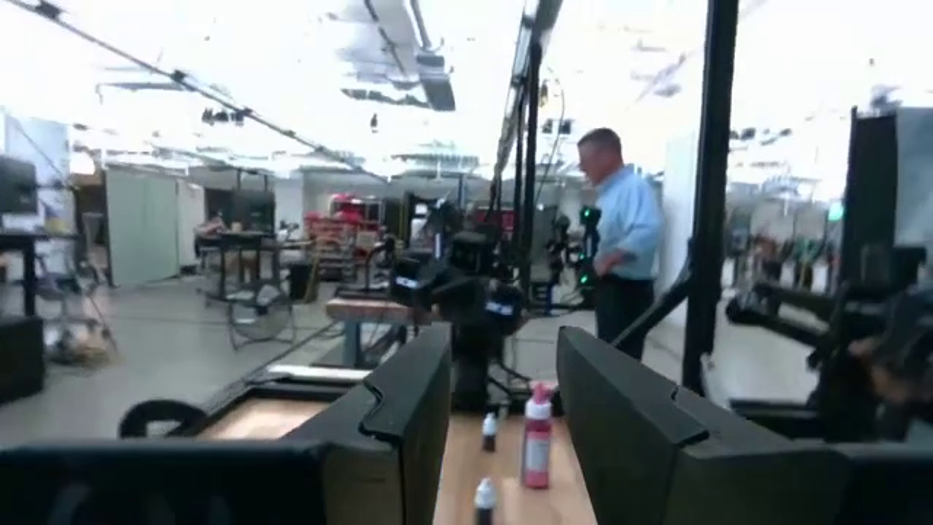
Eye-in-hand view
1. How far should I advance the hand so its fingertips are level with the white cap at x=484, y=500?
~10.4 inches
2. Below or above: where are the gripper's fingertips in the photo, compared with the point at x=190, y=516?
above
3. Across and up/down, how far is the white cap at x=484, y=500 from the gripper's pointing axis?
0.1 inches to the right and 12.7 inches down
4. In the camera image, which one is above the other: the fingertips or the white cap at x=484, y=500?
the fingertips
